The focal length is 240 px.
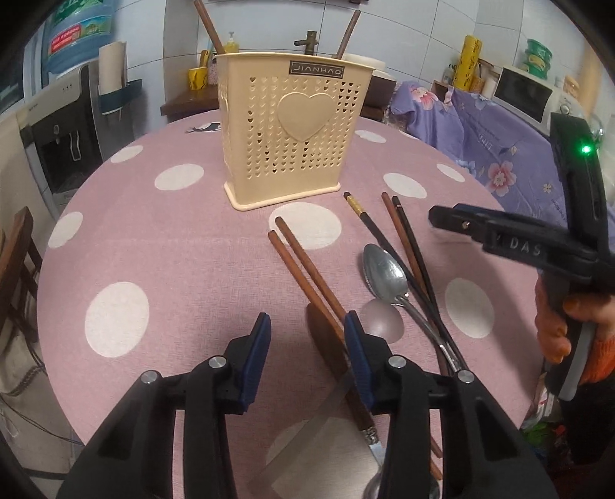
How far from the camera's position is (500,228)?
0.104m

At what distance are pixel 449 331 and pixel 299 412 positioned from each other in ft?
0.457

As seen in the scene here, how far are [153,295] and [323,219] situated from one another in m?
0.177

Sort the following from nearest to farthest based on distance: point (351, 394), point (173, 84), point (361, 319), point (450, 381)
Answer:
point (450, 381) → point (351, 394) → point (361, 319) → point (173, 84)

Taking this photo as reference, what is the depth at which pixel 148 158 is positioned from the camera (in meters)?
0.300

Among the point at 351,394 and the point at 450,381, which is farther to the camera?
the point at 351,394

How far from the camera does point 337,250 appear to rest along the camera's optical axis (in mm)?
215

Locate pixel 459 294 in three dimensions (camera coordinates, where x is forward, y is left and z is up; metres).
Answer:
(0.198, -0.152, -0.037)

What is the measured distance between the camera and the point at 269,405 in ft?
0.403

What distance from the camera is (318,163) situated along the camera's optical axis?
0.236 meters

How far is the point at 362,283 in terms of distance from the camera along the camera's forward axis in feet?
0.635

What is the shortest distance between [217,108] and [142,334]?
2.518ft

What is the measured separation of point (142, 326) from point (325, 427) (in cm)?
14.7

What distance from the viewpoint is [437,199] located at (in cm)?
31.3

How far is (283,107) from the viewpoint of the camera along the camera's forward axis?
0.548 feet

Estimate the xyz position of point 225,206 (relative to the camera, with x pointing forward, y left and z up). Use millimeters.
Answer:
(236, 88, 54)

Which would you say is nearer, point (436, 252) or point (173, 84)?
point (436, 252)
